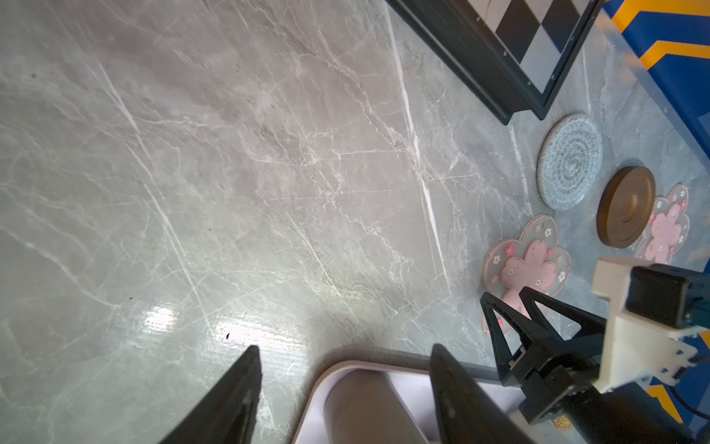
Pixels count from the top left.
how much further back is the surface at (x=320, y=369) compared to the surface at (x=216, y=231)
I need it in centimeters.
5.3 cm.
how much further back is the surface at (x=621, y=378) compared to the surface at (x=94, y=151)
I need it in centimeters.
2.6 cm.
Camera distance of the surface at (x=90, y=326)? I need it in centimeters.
17.2 cm.
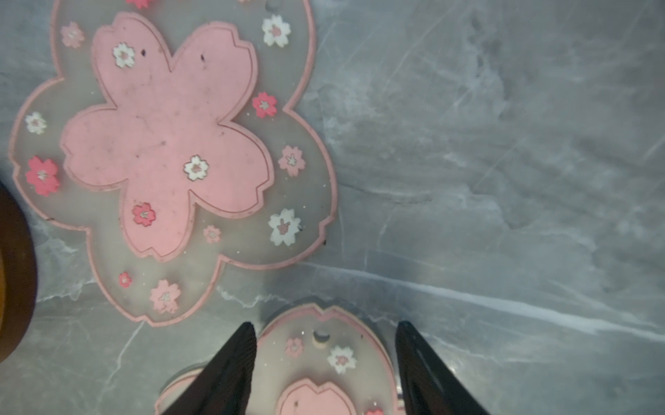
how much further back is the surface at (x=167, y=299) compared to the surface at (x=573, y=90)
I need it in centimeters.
2.2 cm.
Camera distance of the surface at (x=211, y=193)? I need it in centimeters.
10.3 cm.
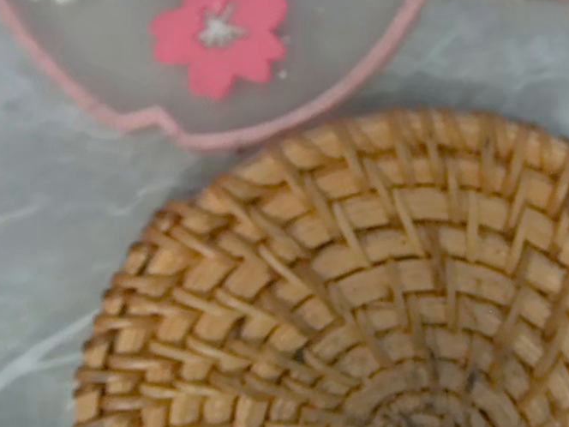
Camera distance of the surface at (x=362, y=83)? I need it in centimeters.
8.9 cm.
